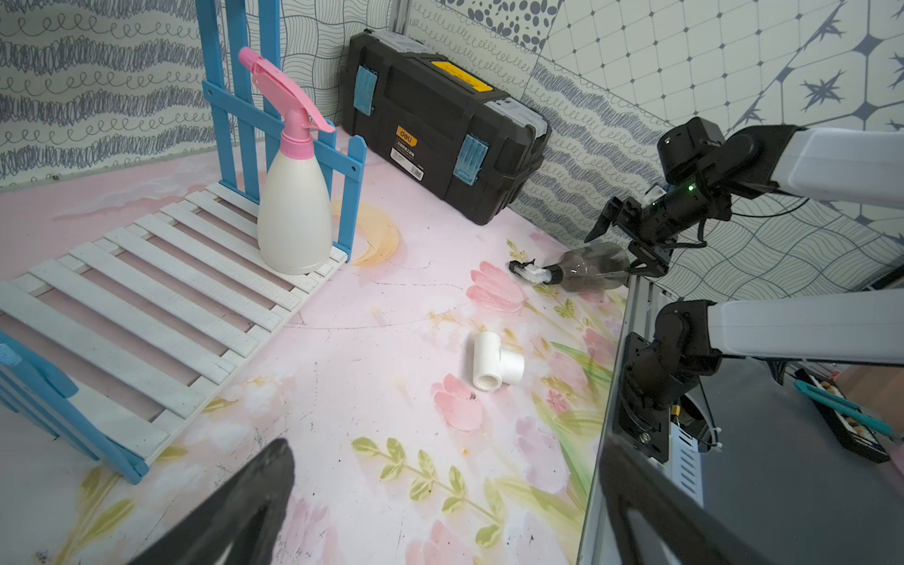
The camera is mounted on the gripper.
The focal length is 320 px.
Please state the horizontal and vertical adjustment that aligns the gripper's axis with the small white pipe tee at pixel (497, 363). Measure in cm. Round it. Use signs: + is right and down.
6, 17
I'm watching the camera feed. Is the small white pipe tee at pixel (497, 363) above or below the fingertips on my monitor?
above
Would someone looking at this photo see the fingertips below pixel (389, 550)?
no
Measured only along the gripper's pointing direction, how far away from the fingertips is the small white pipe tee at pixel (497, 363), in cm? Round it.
23
